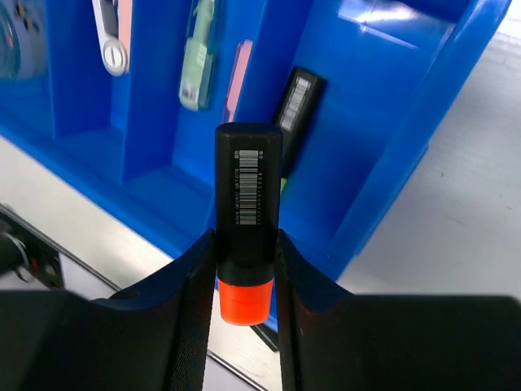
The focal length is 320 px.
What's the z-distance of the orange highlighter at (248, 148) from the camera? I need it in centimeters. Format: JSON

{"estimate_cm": 12}

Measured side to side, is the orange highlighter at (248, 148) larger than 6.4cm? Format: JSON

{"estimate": false}

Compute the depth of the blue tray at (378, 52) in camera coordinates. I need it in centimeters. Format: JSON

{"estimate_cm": 18}

